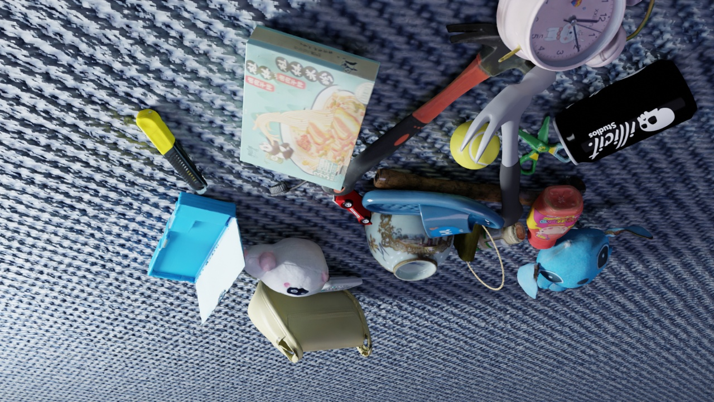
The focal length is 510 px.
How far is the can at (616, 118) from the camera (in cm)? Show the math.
Edges: (562, 144), (686, 81)
True span across the view ≈ 17.4 cm
Span in pixels = √((686 - 562)² + (144 - 81)²) = 139 px
Depth = focal length · true span / span in pixels = 510 · 17.4 / 139 = 63.8 cm
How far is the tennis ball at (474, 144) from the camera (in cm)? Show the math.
Edges: (449, 146), (500, 145)
True span across the view ≈ 6.8 cm
Span in pixels = √((500 - 449)² + (146 - 145)²) = 51 px
Depth = focal length · true span / span in pixels = 510 · 6.8 / 51 = 68.0 cm
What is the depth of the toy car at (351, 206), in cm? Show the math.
Edges: (336, 195), (371, 224)
True span across the view ≈ 7.1 cm
Span in pixels = √((371 - 336)² + (224 - 195)²) = 45 px
Depth = focal length · true span / span in pixels = 510 · 7.1 / 45 = 80.5 cm
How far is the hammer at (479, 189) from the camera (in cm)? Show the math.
Edges: (373, 182), (584, 191)
True span across the view ≈ 33.4 cm
Span in pixels = √((584 - 373)² + (191 - 182)²) = 211 px
Depth = focal length · true span / span in pixels = 510 · 33.4 / 211 = 80.7 cm
